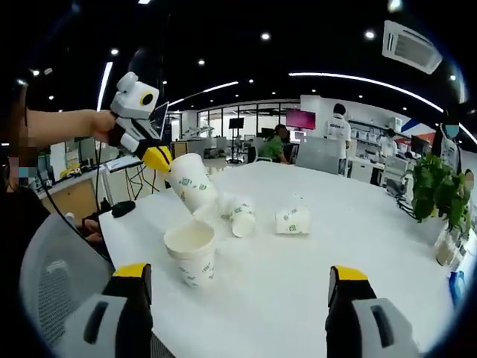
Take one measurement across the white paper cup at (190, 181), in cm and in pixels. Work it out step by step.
Physical span: about 5.7 cm
Edge pixels: (174, 190), (207, 174)
Span in pixels = sqrt((207 - 174)^2 + (190 - 174)^2) = 37 px
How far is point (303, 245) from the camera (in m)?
0.323
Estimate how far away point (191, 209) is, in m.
0.228
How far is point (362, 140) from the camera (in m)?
3.422
